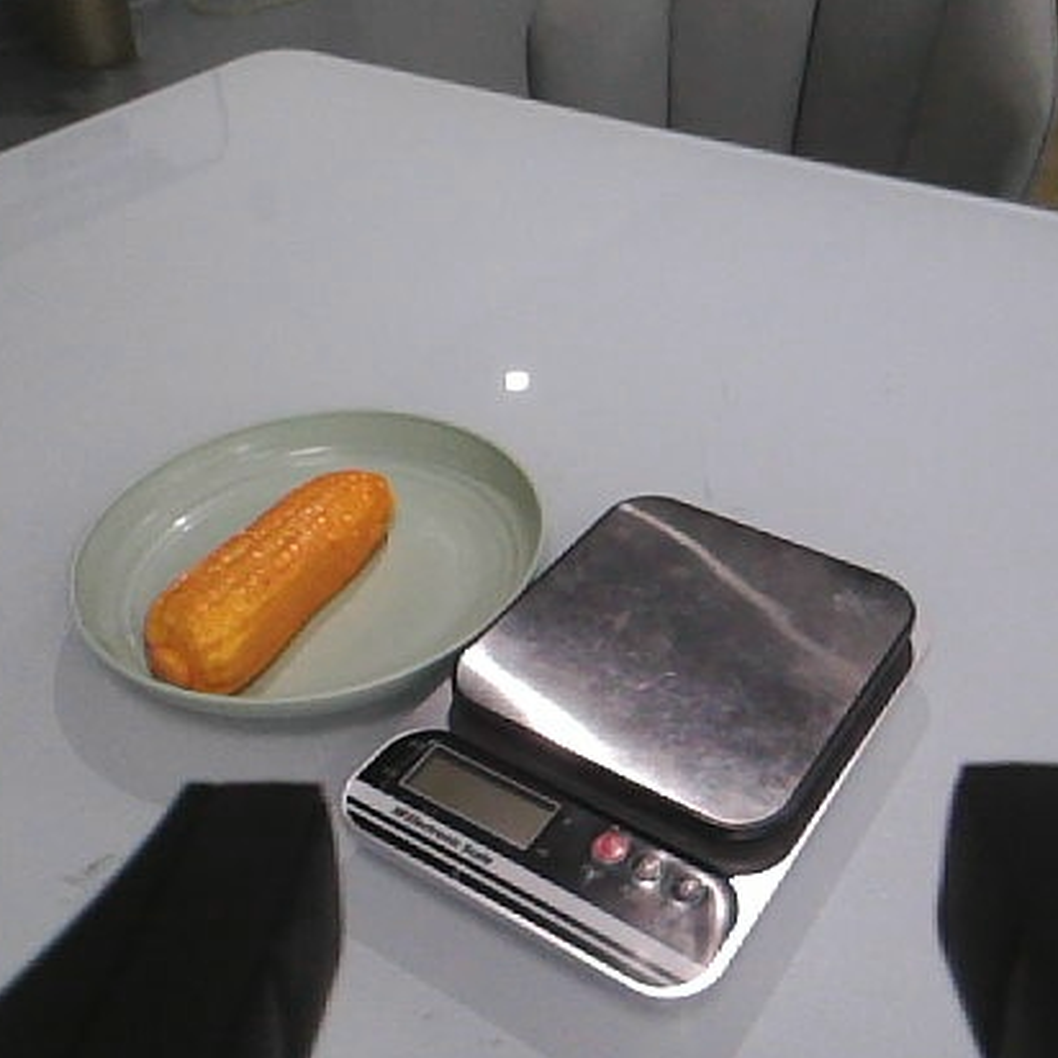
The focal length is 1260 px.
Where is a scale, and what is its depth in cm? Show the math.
Location: (666, 710)
Opposite edges: (493, 627), (814, 821)
Apparent span = √((814 - 493)² + (821 - 627)²) = 375 px
True span ≈ 13.7 cm
Distance = focal length × true span / apparent span = 1260 × 13.7 / 375 = 46.0 cm
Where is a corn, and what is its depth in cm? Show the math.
Location: (216, 627)
Opposite edges: (231, 538), (311, 618)
Apparent span = √((311 - 231)² + (618 - 538)²) = 113 px
True span ≈ 4.5 cm
Distance = focal length × true span / apparent span = 1260 × 4.5 / 113 = 50.2 cm
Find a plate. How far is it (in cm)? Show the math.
Location: (455, 561)
Opposite edges: (73, 598), (541, 532)
Apparent span = √((541 - 73)² + (598 - 532)²) = 473 px
True span ≈ 19.1 cm
Distance = focal length × true span / apparent span = 1260 × 19.1 / 473 = 50.9 cm
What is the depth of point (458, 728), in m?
0.45
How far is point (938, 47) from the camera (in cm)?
106.8
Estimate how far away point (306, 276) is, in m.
0.80
